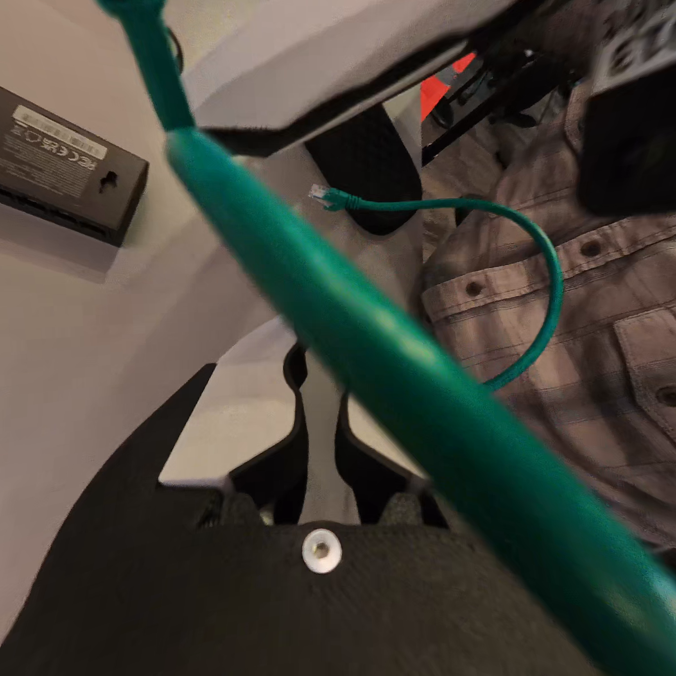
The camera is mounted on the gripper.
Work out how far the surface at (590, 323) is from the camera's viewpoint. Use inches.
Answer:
10.0 inches.
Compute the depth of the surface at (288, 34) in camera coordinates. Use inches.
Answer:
2.3 inches.
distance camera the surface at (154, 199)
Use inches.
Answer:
8.3 inches.
